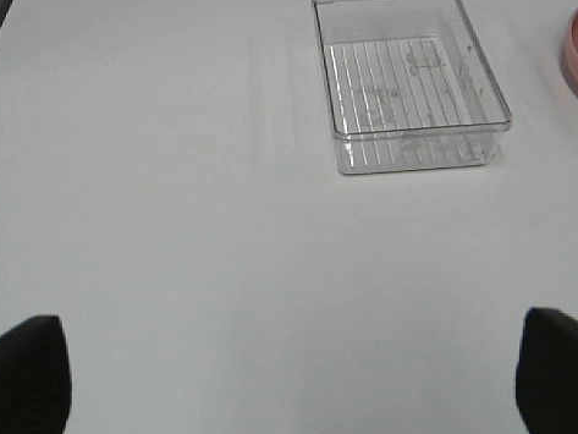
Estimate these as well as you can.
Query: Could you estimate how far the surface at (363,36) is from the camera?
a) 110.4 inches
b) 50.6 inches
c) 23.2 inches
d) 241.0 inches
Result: c)
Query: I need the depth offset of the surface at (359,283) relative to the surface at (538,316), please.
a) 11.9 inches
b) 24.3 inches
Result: a)
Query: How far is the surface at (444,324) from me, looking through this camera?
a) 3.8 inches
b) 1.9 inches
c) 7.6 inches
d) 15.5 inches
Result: d)
